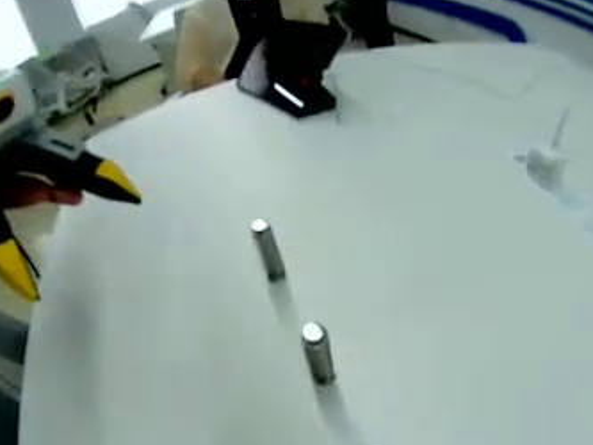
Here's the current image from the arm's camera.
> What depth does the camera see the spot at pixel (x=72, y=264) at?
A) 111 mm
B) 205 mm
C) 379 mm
C) 379 mm
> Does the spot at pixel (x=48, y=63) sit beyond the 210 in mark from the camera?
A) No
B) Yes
A) No
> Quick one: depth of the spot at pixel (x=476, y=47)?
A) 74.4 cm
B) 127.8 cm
A) 74.4 cm
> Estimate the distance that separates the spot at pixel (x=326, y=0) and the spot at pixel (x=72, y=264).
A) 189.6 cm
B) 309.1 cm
A) 189.6 cm
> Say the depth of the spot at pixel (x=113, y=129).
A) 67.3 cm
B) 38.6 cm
A) 67.3 cm
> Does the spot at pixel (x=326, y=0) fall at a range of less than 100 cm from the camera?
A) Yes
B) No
B) No
